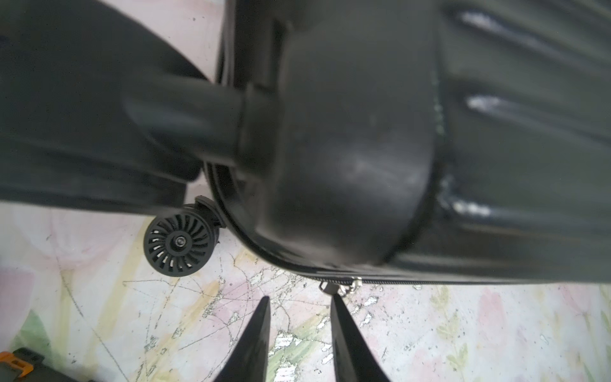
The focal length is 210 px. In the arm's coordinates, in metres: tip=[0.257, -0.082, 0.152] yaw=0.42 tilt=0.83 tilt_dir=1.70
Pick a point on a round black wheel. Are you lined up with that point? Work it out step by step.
Round black wheel: at (181, 236)
Going straight down, the gripper lands at: (261, 281)
Offset right in the image ≈ -0.071 m
Offset up in the image ≈ 0.037 m
Image right, in the arm's axes = (cos(yaw), sin(yaw)) = (cos(0.42), sin(0.42)) = (0.913, 0.408)
Image up, in the arm's axes = (-sin(yaw), cos(yaw)) = (-0.408, 0.913)
Move = offset right × image right + offset up × image up = -0.071 × (0.913, 0.408) + 0.037 × (-0.408, 0.913) = (-0.080, 0.005) m
Goal = tip + move = (0.257, -0.082) + (-0.080, 0.005) = (0.177, -0.077) m
Length of the move = √((-0.080)² + 0.005²) = 0.080 m
Lined up (within 0.02 m)? 0.080 ≥ 0.02, so no
